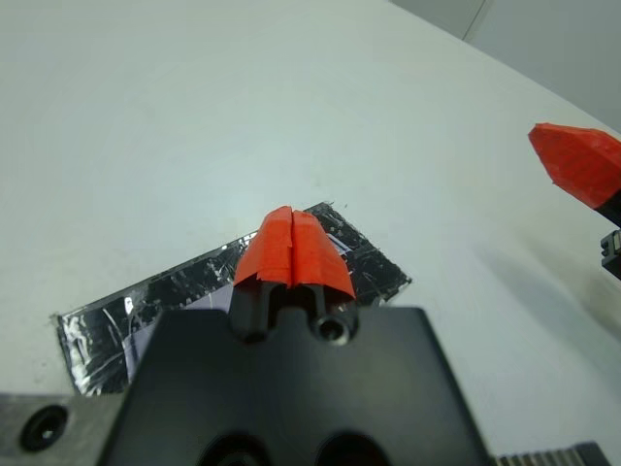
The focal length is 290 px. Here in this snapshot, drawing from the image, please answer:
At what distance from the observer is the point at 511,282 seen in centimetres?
19.3

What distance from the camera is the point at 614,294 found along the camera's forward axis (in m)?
0.213

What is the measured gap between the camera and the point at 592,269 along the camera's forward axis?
22.5 centimetres

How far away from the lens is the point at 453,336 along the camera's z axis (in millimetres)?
155

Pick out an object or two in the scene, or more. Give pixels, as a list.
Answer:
- lid (194, 290)

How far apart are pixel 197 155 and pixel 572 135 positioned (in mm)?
222

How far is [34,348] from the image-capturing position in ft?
0.348

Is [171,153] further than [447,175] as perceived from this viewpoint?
No

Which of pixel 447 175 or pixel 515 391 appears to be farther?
pixel 447 175

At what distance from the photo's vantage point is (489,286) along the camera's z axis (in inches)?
7.29

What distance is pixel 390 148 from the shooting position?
268mm

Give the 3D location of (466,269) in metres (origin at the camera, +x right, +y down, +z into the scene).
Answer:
(0.114, 0.017, 0.191)

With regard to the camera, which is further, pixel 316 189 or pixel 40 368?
pixel 316 189

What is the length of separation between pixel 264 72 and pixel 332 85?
7.6cm

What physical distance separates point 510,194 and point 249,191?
24.0 cm

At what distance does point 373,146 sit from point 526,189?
0.156 m

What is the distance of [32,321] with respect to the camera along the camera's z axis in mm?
111

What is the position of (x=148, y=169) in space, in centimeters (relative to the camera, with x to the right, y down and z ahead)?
(-8.8, -4.6, 17.9)
